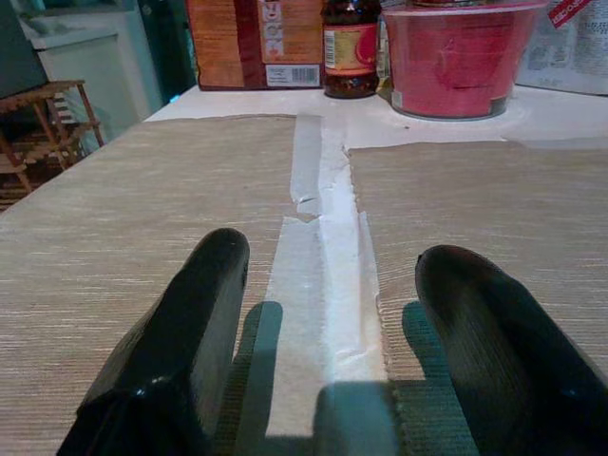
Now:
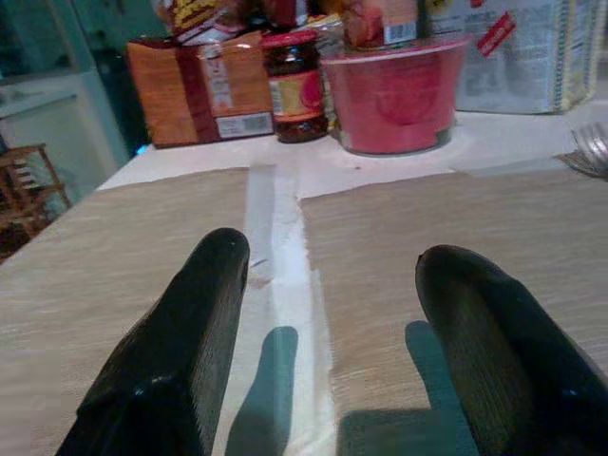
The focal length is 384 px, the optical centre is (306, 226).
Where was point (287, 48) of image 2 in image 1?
out of view
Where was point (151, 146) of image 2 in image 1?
[196, 87]
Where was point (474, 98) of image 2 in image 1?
[536, 72]
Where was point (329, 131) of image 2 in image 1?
[377, 91]
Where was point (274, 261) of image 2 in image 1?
[321, 200]
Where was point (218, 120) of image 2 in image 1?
[268, 67]
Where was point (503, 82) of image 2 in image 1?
[570, 57]
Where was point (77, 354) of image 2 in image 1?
[133, 257]
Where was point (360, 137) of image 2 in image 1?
[412, 97]
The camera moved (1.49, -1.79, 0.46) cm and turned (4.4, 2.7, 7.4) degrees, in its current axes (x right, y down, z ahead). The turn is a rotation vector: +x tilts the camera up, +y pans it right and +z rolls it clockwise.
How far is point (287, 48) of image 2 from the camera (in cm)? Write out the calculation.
Match in image 1: out of view, so can't triangulate
Depth ~ 38.4 cm
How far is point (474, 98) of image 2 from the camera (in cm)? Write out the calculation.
Match in image 1: (536, 72)
Lens distortion: small
Without the rotation = (536, 72) rotated by (-4.4, -2.7, -7.4) degrees = (487, 83)
Parallax in y = 83 - 98 = -15 px
Pixels from centre = 83 - 226 = -143 px
Depth = (focal length * move down - pixels from centre * move ahead) / parallax = (384 * (-1.79) - (-143) * 0.46) / (-15) = (-687.36 - (-65.78)) / (-15) = -621.58 / (-15) = 41.4 cm
